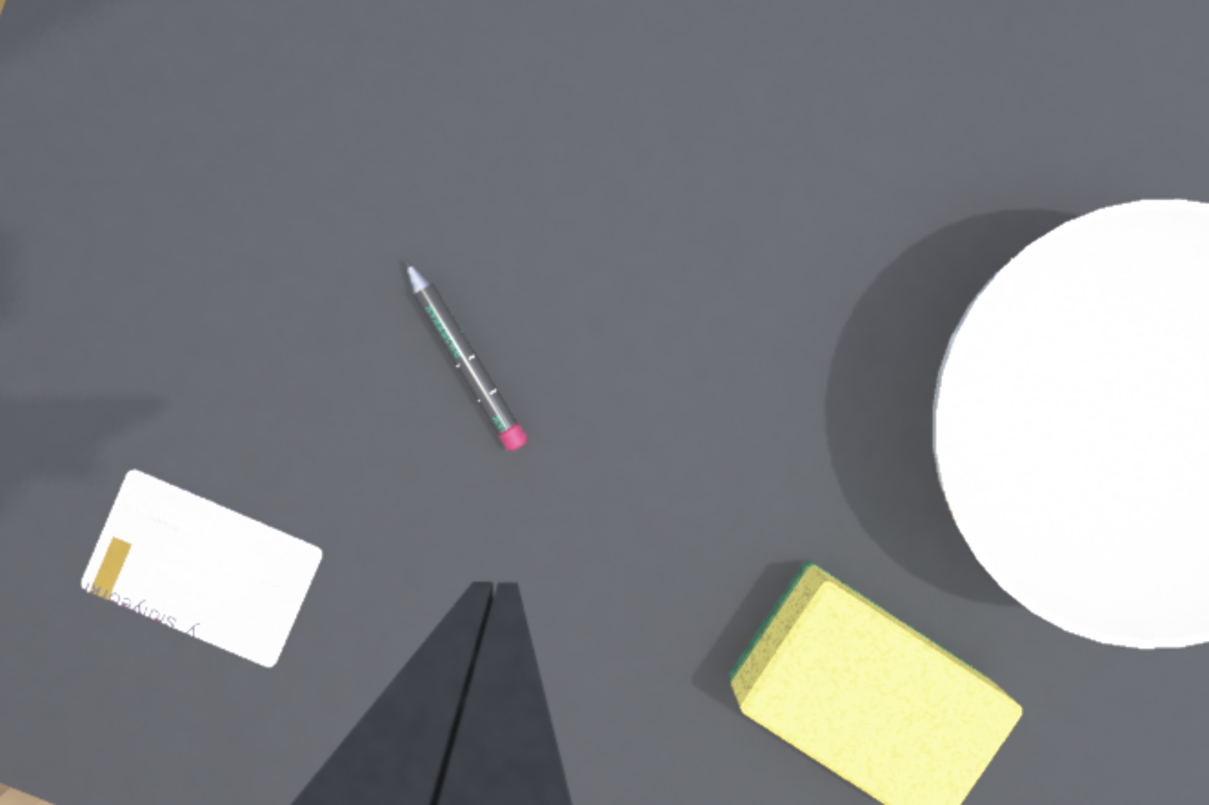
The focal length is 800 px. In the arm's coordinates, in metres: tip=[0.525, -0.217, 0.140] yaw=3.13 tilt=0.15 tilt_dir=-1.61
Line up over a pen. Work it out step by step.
Pen: at (466, 360)
Spot straight below the gripper: (547, 399)
Error right in the picture ≈ -0.032 m
Error up in the picture ≈ 0.016 m
Picture right, in the arm's axes = (cos(yaw), sin(yaw)) = (cos(3.13), sin(3.13)) = (-1.000, 0.012)
Picture up, in the arm's axes = (-sin(yaw), cos(yaw)) = (-0.012, -1.000)
Move = error right × picture right + error up × picture up = -0.032 × (-1.000, 0.012) + 0.016 × (-0.012, -1.000) = (0.032, -0.016) m
New position = tip + move = (0.525, -0.217) + (0.032, -0.016) = (0.557, -0.233) m
Length of the move = √(0.032² + (-0.016)²) = 0.036 m
Lined up to begin with (within 0.02 m)? 0.036 ≥ 0.02, so no
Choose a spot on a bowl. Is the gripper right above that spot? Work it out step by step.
Bowl: at (1104, 424)
Spot straight below the gripper: (547, 399)
Error right in the picture ≈ 0.229 m
Error up in the picture ≈ -0.002 m
Picture right, in the arm's axes = (cos(yaw), sin(yaw)) = (cos(3.13), sin(3.13)) = (-1.000, 0.012)
Picture up, in the arm's axes = (-sin(yaw), cos(yaw)) = (-0.012, -1.000)
Move = error right × picture right + error up × picture up = 0.229 × (-1.000, 0.012) + (-0.002) × (-0.012, -1.000) = (-0.229, 0.005) m
New position = tip + move = (0.525, -0.217) + (-0.229, 0.005) = (0.296, -0.212) m
Length of the move = √((-0.229)² + 0.005²) = 0.229 m
Lined up (within 0.02 m)? 0.229 ≥ 0.02, so no
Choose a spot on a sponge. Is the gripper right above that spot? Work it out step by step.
Sponge: at (871, 696)
Spot straight below the gripper: (547, 399)
Error right in the picture ≈ 0.128 m
Error up in the picture ≈ -0.107 m
Picture right, in the arm's axes = (cos(yaw), sin(yaw)) = (cos(3.13), sin(3.13)) = (-1.000, 0.012)
Picture up, in the arm's axes = (-sin(yaw), cos(yaw)) = (-0.012, -1.000)
Move = error right × picture right + error up × picture up = 0.128 × (-1.000, 0.012) + (-0.107) × (-0.012, -1.000) = (-0.127, 0.109) m
New position = tip + move = (0.525, -0.217) + (-0.127, 0.109) = (0.398, -0.108) m
Length of the move = √((-0.127)² + 0.109²) = 0.167 m
Lined up (within 0.02 m)? 0.167 ≥ 0.02, so no
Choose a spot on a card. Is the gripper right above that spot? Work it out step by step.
Card: at (200, 567)
Spot straight below the gripper: (547, 399)
Error right in the picture ≈ -0.140 m
Error up in the picture ≈ -0.074 m
Picture right, in the arm's axes = (cos(yaw), sin(yaw)) = (cos(3.13), sin(3.13)) = (-1.000, 0.012)
Picture up, in the arm's axes = (-sin(yaw), cos(yaw)) = (-0.012, -1.000)
Move = error right × picture right + error up × picture up = -0.140 × (-1.000, 0.012) + (-0.074) × (-0.012, -1.000) = (0.141, 0.072) m
New position = tip + move = (0.525, -0.217) + (0.141, 0.072) = (0.666, -0.145) m
Length of the move = √(0.141² + 0.072²) = 0.158 m
Lined up (within 0.02 m)? 0.158 ≥ 0.02, so no
